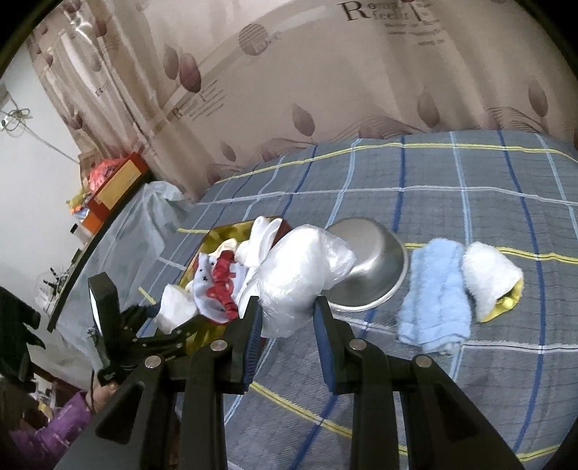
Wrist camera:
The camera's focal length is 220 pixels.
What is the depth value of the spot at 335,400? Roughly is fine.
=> roughly 170 mm
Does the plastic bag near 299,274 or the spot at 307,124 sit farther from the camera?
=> the spot at 307,124
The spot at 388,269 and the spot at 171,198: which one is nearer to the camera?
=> the spot at 388,269
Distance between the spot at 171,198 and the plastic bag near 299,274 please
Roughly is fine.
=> roughly 1036 mm
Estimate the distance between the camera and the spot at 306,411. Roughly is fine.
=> roughly 173 mm
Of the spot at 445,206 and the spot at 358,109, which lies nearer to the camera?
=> the spot at 445,206
